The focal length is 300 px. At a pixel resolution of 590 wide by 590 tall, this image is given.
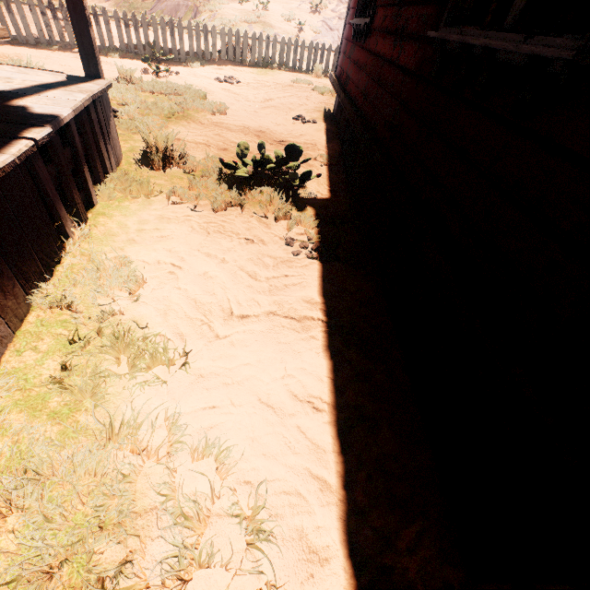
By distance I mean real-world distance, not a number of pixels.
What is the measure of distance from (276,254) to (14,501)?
2361 millimetres

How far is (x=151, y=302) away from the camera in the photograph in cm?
228

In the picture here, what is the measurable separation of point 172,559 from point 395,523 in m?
1.05

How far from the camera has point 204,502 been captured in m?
1.42

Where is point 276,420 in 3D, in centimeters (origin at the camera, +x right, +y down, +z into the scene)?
(-11, 76, 178)

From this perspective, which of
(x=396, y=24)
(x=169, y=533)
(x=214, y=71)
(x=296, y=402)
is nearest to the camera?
(x=169, y=533)

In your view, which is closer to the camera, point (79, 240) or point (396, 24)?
point (79, 240)

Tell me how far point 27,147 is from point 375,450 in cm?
289

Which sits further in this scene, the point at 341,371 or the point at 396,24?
the point at 396,24

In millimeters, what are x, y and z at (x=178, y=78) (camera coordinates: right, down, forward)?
(-3172, -5880, 8023)

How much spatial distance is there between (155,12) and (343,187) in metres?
20.9

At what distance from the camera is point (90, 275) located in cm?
230

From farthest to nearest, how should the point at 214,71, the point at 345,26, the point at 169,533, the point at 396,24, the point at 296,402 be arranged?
1. the point at 214,71
2. the point at 345,26
3. the point at 396,24
4. the point at 296,402
5. the point at 169,533

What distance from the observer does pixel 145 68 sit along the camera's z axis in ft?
27.1

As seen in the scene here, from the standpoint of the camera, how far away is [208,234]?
3.06 meters

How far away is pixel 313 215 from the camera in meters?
3.69

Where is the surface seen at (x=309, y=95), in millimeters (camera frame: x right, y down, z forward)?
(377, -5272, 7793)

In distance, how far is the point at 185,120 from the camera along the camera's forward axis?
555 centimetres

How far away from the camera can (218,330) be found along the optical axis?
85.4 inches

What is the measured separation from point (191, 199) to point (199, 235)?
633 millimetres

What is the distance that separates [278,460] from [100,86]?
3.97m

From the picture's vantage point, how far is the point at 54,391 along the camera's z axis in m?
1.63
